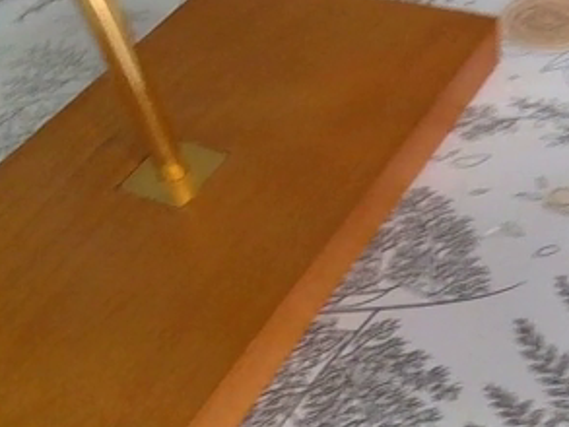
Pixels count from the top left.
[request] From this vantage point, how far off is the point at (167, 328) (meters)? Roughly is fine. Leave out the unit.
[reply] 0.19
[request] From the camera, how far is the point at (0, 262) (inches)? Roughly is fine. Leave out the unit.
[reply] 9
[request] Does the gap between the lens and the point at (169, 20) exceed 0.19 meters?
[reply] yes
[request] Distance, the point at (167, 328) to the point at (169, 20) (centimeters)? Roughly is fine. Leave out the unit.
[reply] 15
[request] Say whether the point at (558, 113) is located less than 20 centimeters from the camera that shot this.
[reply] no
